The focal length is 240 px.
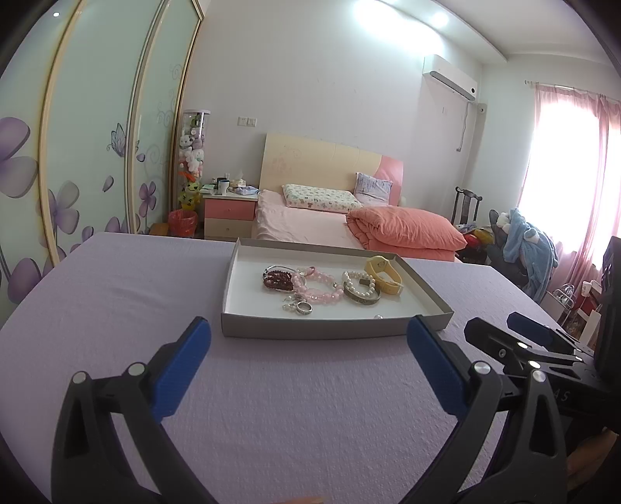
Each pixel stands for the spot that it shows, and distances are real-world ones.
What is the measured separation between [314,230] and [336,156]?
3.487ft

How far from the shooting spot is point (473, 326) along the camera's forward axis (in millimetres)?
125

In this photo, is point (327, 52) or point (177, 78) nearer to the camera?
point (177, 78)

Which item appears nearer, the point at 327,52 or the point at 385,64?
the point at 327,52

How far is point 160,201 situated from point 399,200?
2.434 m

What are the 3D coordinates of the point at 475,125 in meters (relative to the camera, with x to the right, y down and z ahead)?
(2.289, -1.770, 2.350)

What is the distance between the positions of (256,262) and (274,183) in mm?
1883

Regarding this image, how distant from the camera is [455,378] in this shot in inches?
2.48

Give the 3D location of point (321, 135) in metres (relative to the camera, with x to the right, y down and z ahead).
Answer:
(0.110, -1.143, 2.116)

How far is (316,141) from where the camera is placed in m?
2.083

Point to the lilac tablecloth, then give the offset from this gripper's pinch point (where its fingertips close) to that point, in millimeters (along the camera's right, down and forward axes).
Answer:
[291, 407], offset (-16, 107, 54)

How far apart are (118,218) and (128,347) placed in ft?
4.503

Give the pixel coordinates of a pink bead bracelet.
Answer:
(318, 285)

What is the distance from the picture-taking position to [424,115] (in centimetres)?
219.8

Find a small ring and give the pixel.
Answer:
(304, 307)

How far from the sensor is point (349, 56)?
1.774 m

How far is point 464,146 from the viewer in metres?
2.468

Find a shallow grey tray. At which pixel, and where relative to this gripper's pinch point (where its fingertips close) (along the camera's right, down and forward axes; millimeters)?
(333, 330), offset (28, 54, 136)

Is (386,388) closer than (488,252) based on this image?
Yes

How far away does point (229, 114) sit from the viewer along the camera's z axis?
6.028 feet

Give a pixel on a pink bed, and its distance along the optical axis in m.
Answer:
(349, 221), 1.694 m

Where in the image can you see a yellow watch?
(384, 273)

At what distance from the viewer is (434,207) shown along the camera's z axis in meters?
2.770
